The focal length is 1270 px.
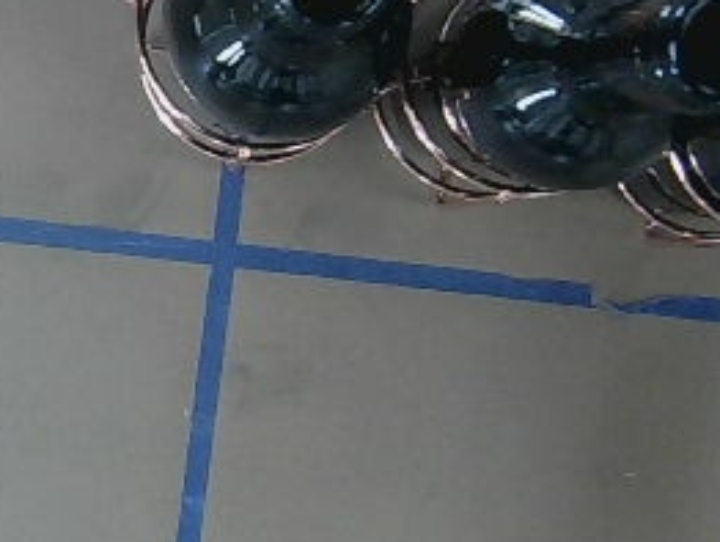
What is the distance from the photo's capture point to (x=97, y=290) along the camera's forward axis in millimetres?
513

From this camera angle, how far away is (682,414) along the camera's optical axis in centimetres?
54.9

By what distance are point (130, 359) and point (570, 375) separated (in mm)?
183

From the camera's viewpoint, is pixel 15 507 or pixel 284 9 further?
pixel 15 507

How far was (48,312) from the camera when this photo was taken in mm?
511

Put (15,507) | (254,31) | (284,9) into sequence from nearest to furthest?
(284,9)
(254,31)
(15,507)

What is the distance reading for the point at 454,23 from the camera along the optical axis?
0.412 metres

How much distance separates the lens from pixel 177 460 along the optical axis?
51.9 centimetres

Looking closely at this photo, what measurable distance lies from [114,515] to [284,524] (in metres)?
0.071

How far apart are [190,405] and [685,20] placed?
0.961 feet

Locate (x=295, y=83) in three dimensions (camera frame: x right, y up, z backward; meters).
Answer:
(-0.018, 0.051, -0.351)

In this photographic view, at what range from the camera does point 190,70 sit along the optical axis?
367 millimetres

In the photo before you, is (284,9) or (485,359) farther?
(485,359)

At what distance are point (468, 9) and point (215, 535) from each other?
244 mm

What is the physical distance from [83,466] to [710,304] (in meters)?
0.268

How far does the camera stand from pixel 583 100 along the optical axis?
0.352 meters

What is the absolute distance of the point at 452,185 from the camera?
1.732 ft

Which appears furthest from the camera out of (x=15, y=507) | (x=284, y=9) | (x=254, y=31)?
(x=15, y=507)

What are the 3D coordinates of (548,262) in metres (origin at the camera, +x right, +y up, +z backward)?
(0.077, 0.003, -0.540)

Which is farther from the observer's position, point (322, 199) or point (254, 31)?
point (322, 199)

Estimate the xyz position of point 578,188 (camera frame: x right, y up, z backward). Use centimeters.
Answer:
(6.3, 2.4, -38.6)

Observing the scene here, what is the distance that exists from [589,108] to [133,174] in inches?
8.71

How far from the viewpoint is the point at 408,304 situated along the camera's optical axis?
0.532 meters
